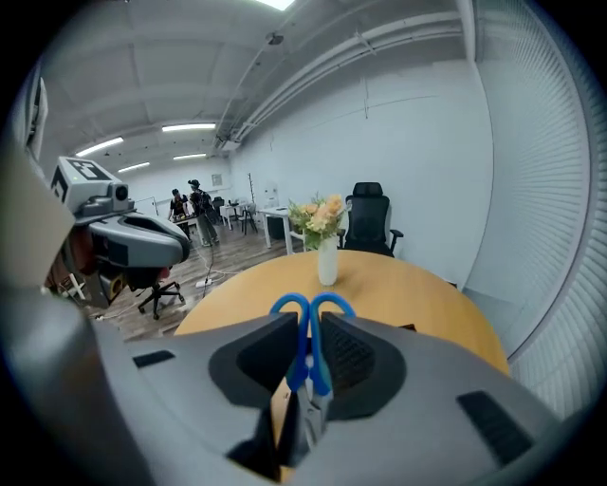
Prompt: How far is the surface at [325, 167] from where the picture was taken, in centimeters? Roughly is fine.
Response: From the lens, the surface at [325, 167] is about 218 cm away.

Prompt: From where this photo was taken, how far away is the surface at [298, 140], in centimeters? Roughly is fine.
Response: The estimated depth of the surface at [298, 140] from the camera is 244 cm.

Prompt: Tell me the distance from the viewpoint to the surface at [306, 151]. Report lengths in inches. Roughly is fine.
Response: From the viewpoint of this photo, the surface at [306, 151] is 94 in away.

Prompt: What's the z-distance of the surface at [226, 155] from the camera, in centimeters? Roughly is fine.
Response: In this image, the depth of the surface at [226, 155] is roughly 514 cm.

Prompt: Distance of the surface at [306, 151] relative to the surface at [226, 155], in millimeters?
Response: The surface at [226, 155] and the surface at [306, 151] are 4921 mm apart.

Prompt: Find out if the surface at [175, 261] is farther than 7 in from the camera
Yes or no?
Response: no

